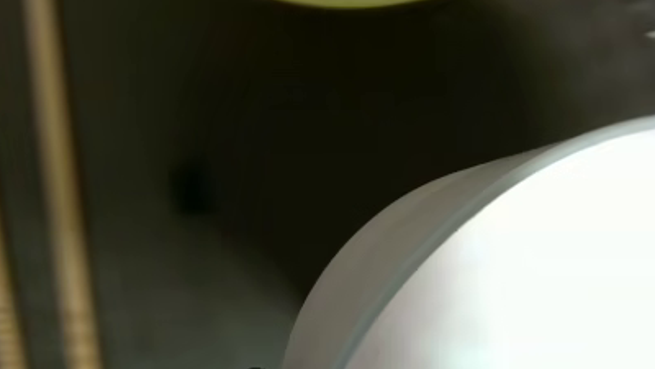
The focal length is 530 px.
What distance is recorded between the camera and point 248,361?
0.578 feet

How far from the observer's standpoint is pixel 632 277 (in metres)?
0.120

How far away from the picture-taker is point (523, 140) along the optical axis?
194 millimetres

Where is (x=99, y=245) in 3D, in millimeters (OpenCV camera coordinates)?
(-78, 21, 175)

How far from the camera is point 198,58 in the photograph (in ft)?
0.606

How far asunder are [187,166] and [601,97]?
0.148 meters

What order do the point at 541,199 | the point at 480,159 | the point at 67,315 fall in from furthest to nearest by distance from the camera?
the point at 480,159
the point at 67,315
the point at 541,199

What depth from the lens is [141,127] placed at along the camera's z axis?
7.10 inches

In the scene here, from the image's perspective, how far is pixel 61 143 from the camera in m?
0.176

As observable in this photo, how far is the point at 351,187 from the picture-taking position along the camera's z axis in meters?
0.186

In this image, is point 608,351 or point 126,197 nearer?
point 608,351

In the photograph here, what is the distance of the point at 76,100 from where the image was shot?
179 millimetres

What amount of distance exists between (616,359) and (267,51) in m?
0.137

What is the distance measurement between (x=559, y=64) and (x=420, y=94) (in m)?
0.051

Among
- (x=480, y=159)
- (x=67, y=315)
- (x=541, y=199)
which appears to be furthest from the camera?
(x=480, y=159)

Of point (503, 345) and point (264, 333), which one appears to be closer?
point (503, 345)

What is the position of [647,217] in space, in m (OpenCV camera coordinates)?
(0.066, 0.007, 0.115)

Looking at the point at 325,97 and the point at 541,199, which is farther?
the point at 325,97

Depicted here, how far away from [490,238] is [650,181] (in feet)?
0.107

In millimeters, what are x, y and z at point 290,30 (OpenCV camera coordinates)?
(-13, -54, 189)

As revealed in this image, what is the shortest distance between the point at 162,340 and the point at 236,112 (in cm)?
8.2

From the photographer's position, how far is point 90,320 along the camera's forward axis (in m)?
0.171

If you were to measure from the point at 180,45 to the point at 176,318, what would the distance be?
3.73 inches
